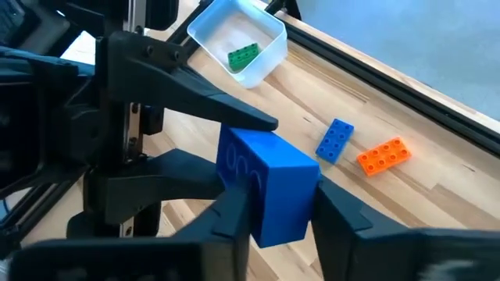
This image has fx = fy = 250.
Q1. Mirror this picture across its horizontal midline: is the orange-red block at pixel <383, 157> now right or left of centre?
[A] left [B] right
A1. [B] right

Q2. Someone sees this photo reflected in a mirror. Which half, left or right, should they look at to find the blue block at pixel <339, 133>?
[A] left [B] right
A2. [A] left

